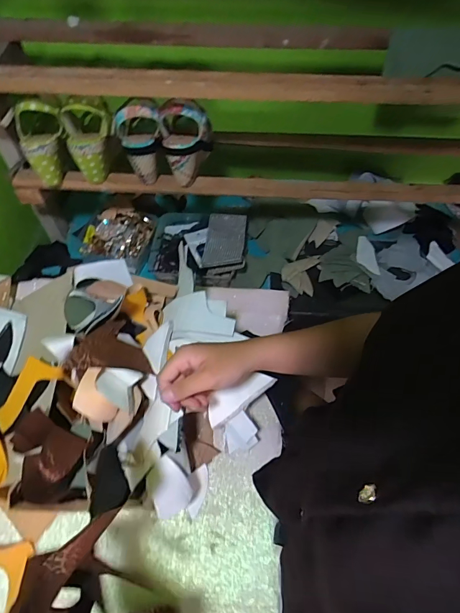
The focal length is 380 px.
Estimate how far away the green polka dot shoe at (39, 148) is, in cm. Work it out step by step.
Opposite edges: (33, 98), (51, 188)
Actual size across the line of sight: about 16.2 cm
Size in the image = sqrt((51 - 33)^2 + (188 - 98)^2) = 92 px
Depth = focal length * actual size / size in the image = 380 * 16.2 / 92 = 66.9 cm
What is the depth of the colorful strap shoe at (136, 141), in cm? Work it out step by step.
Opposite edges: (144, 98), (144, 184)
Actual size across the line of sight: about 15.5 cm
Size in the image = 184 - 98 = 86 px
Depth = focal length * actual size / size in the image = 380 * 15.5 / 86 = 68.5 cm
